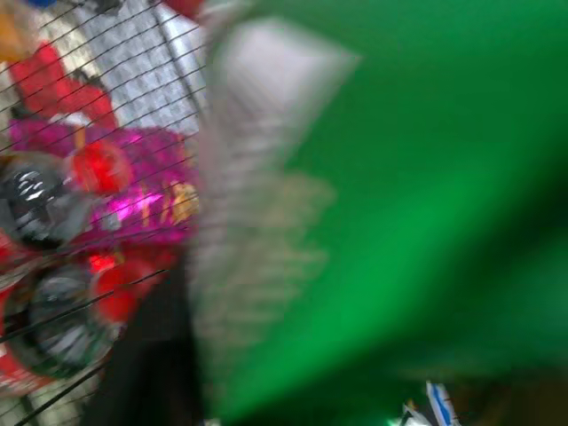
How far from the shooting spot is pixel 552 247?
3.2 cm

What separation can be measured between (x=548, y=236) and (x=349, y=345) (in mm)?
22

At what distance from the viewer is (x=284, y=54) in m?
0.049

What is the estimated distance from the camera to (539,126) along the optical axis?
0.135 feet

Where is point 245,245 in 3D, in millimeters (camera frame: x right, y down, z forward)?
(-5, 5, 53)

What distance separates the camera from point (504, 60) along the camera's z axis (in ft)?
0.132

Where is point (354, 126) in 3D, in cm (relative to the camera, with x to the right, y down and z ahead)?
(1.0, -1.1, 4.5)

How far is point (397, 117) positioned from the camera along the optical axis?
1.72 inches

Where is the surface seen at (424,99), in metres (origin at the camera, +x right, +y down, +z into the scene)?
(0.018, -0.013, 0.043)

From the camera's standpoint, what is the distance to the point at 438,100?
4.2 cm

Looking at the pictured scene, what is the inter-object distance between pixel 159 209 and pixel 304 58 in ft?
1.139

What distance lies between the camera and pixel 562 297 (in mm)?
33

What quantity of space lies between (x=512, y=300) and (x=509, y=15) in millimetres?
32

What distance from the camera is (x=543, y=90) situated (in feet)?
0.130

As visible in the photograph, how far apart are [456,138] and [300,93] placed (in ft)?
0.067

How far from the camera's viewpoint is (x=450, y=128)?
1.68 inches

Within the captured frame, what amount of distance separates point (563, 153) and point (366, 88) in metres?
0.025

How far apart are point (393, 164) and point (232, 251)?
27mm
